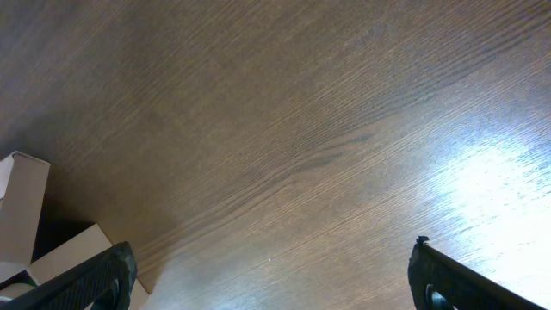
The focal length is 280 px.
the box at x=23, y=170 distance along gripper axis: 9.0 in
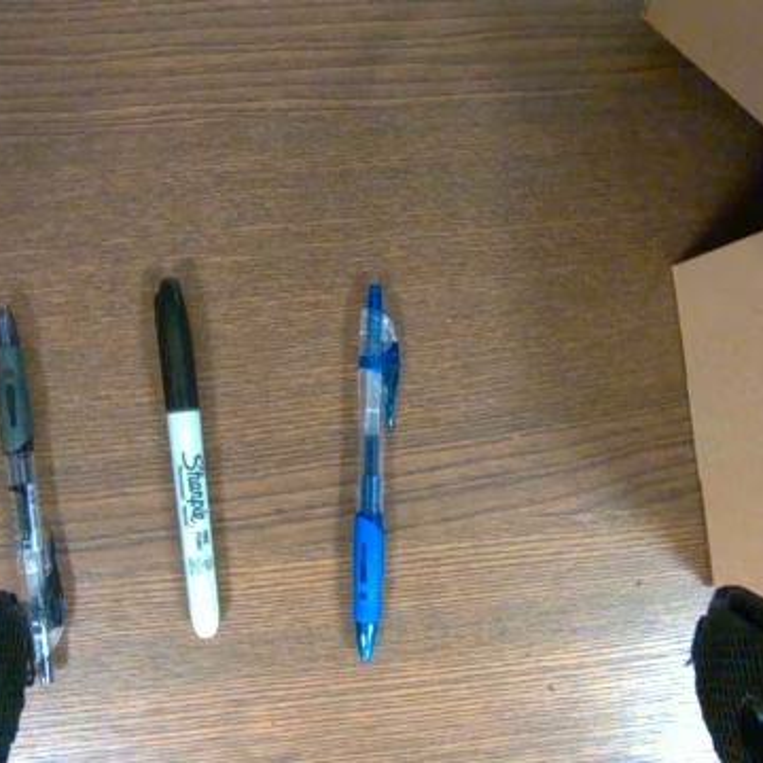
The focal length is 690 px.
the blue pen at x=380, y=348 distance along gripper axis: 6.8 in
